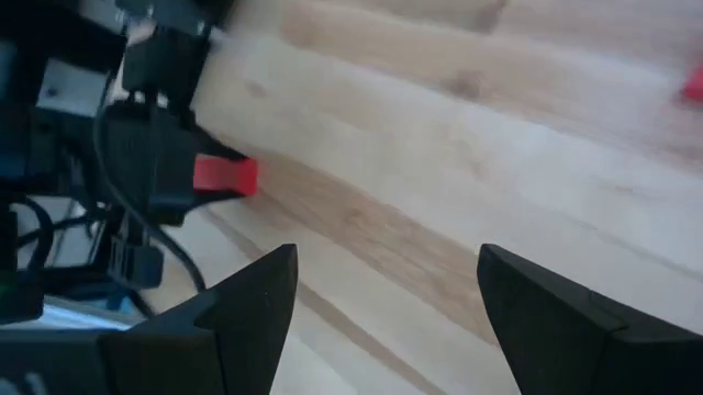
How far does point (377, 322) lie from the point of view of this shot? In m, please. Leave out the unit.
0.26

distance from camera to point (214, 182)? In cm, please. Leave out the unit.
30

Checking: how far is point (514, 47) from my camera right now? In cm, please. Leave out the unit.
22

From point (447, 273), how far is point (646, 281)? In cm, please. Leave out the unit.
11

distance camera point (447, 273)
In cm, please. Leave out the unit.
24

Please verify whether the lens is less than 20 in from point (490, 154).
Yes

